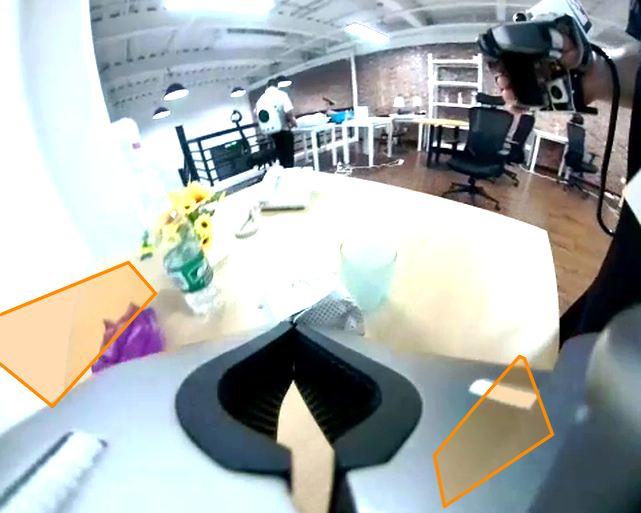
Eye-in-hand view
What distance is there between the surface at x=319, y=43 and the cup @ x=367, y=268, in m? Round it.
Approximately 5.94 m.
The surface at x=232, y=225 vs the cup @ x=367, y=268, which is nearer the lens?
The cup @ x=367, y=268, I think.
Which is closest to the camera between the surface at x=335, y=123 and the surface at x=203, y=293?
Should be the surface at x=203, y=293.
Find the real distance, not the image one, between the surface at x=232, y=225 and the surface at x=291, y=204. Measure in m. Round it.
About 0.19 m.
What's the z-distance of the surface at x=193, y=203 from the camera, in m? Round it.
It's roughly 0.32 m from the lens.
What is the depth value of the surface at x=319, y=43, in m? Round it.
About 3.31 m.
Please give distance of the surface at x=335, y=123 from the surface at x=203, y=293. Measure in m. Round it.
3.69 m
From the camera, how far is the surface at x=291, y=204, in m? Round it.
The camera is 0.58 m from the surface at x=291, y=204.
